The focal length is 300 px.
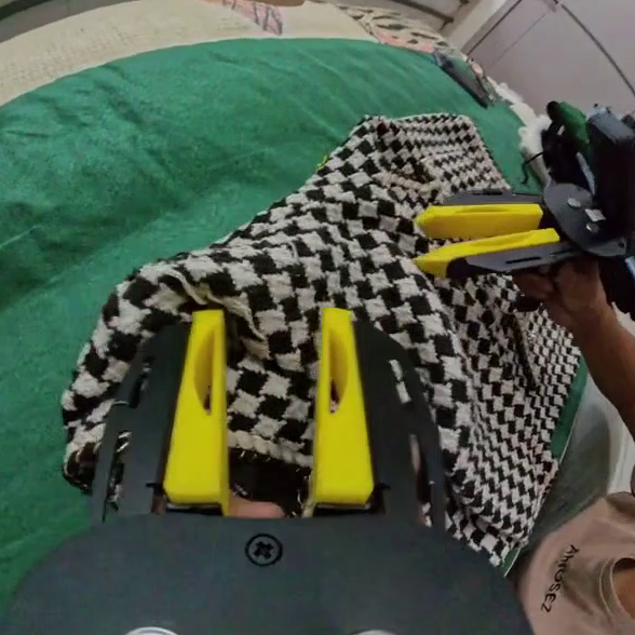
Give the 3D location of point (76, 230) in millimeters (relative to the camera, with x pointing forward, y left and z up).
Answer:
(161, 164, 61)

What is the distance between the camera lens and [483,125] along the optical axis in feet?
1.724

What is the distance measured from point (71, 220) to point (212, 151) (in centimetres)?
12.4

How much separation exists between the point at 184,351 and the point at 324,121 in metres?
0.292

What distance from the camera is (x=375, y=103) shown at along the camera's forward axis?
33.7 centimetres

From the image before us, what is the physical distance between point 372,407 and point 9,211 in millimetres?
249

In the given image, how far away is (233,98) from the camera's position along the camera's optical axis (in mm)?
237

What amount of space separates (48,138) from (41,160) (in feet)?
0.075

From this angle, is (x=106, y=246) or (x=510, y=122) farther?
(x=510, y=122)

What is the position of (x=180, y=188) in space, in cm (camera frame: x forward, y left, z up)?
(20.3, 10.1, 9.9)

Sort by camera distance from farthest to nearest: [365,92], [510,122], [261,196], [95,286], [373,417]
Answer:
1. [510,122]
2. [365,92]
3. [261,196]
4. [95,286]
5. [373,417]

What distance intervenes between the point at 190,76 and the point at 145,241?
0.185 m

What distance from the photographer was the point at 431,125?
0.359 m

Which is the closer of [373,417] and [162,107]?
[373,417]

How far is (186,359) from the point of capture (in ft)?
0.297

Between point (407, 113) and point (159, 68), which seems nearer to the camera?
point (159, 68)

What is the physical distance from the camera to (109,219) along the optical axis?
0.572 feet

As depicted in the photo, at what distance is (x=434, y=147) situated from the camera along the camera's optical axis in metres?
0.347

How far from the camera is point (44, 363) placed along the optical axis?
0.136 m

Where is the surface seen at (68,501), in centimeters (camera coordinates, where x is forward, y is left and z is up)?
(11.9, 14.3, -11.1)

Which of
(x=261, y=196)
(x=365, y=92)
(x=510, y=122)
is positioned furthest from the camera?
(x=510, y=122)

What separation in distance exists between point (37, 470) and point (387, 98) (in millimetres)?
532

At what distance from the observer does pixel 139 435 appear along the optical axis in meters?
0.067
